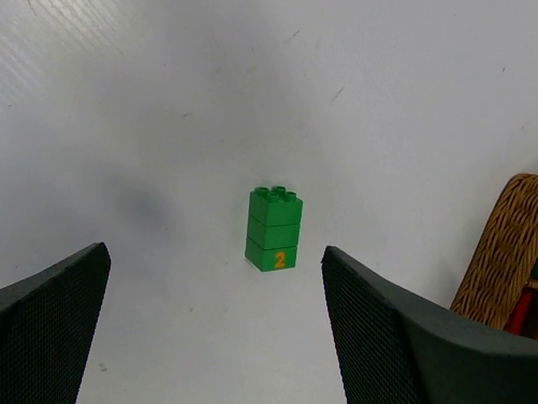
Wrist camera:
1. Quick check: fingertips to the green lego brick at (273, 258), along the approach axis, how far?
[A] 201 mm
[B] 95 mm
B
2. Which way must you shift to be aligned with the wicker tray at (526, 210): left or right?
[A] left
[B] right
B
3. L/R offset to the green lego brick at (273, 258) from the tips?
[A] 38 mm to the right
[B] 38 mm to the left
A
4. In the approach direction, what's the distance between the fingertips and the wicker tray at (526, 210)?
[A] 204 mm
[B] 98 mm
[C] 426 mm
A
